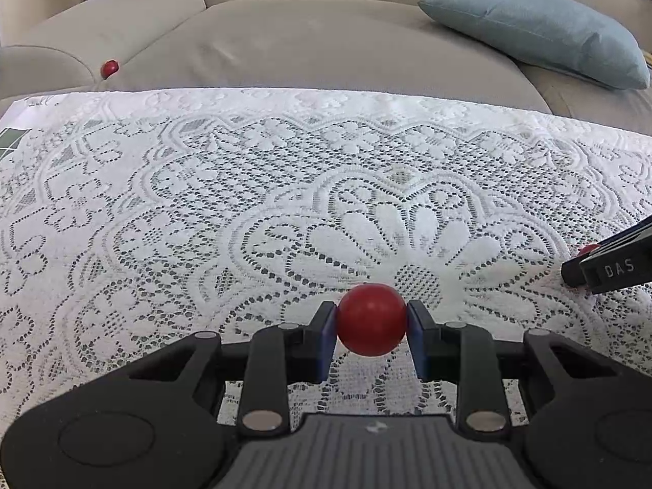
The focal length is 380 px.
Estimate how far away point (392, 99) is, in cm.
41.5
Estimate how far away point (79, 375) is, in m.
0.145
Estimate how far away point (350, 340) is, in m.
0.144
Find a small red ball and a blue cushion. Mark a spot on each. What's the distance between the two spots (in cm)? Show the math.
Small red ball: pixel (372, 315), depth: about 14.2 cm
Blue cushion: pixel (542, 28), depth: about 56.8 cm
Offset in the image plane: about 47.5 cm
Depth offset = 56.8 - 14.2 = 42.6 cm
Total distance = sqrt(offset in the image plane^2 + depth offset^2) = sqrt(47.5^2 + 42.6^2) = 63.8 cm
